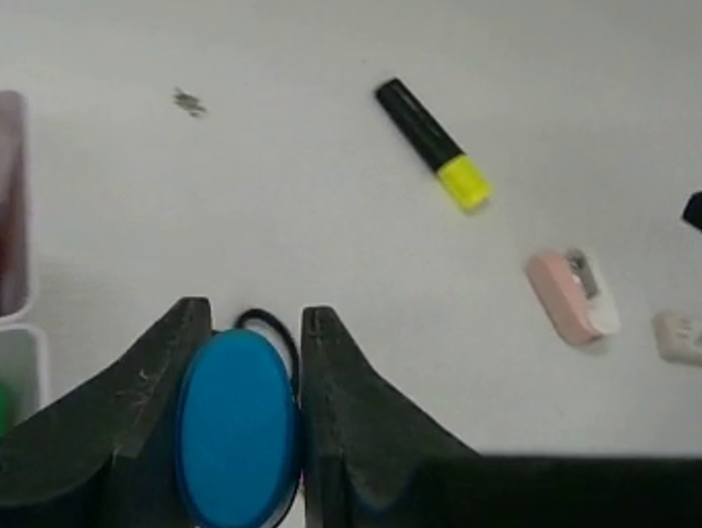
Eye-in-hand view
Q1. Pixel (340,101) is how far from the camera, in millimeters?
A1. 539 mm

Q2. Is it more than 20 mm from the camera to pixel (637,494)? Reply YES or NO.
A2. YES

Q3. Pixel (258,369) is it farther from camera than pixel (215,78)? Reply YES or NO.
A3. NO

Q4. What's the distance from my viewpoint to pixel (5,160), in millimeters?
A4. 296 mm

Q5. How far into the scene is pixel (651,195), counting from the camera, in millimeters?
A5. 635 mm

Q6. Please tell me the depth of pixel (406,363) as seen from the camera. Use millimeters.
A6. 477 mm

